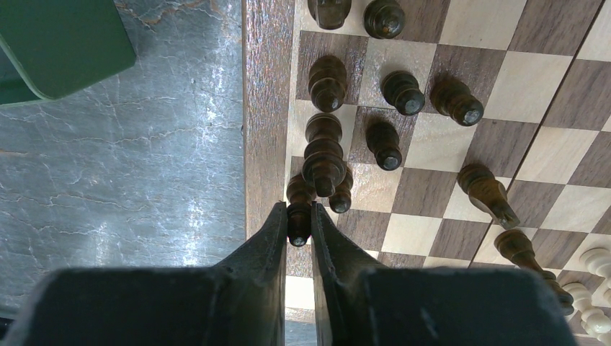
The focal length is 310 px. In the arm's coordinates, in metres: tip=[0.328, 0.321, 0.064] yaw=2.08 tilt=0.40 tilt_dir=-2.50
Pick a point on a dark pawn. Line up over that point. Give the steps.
Dark pawn: pixel (403, 96)
Where the gripper would land: (299, 210)
Error right in the picture ≈ 0.041 m
Error up in the picture ≈ 0.055 m
Picture right, in the arm's axes = (cos(yaw), sin(yaw)) = (cos(2.08), sin(2.08)) = (-0.487, 0.873)
Picture up, in the arm's axes = (-sin(yaw), cos(yaw)) = (-0.873, -0.487)
Move = error right × picture right + error up × picture up = 0.041 × (-0.487, 0.873) + 0.055 × (-0.873, -0.487) = (-0.068, 0.009) m
New position = tip + move = (0.328, 0.321) + (-0.068, 0.009) = (0.260, 0.330) m
Distance to move = √((-0.068)² + 0.009²) = 0.069 m
Lined up before moving (within 0.02 m)? 0.069 ≥ 0.02, so no
